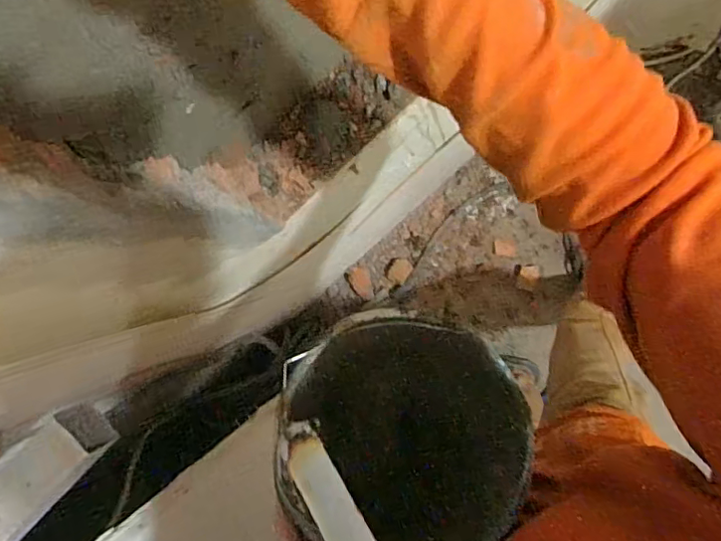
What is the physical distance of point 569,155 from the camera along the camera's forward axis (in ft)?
0.873

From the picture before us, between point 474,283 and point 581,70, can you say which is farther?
point 474,283

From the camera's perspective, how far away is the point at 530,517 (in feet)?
1.621

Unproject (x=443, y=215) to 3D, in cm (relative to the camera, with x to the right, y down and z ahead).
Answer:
(22.8, -15.2, 150.9)

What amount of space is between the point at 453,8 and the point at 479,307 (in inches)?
54.24

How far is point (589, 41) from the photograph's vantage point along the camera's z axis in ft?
0.803

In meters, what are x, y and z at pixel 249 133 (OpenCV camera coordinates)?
(-0.126, -0.156, 0.644)

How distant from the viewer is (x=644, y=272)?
0.897 feet

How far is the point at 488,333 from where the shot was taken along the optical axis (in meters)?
1.537

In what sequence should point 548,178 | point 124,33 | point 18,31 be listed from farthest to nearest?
point 124,33 → point 18,31 → point 548,178

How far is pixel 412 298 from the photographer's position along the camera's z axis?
60.51 inches

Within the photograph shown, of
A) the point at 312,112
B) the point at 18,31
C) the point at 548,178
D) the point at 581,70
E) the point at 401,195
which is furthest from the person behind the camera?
the point at 401,195

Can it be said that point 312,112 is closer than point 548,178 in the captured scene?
No

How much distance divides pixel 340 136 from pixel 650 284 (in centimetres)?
45.0

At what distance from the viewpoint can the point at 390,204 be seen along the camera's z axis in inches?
59.42

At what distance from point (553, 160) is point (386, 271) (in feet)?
4.209

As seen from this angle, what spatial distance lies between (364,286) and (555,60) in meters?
1.332

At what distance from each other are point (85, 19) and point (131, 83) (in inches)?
2.59

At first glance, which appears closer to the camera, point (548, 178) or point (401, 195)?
point (548, 178)

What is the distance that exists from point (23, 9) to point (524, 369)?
1.353 m

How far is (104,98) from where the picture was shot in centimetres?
40.8

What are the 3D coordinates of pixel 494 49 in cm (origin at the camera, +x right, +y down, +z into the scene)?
(5.5, -9.0, 22.1)

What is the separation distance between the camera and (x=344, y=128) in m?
0.652
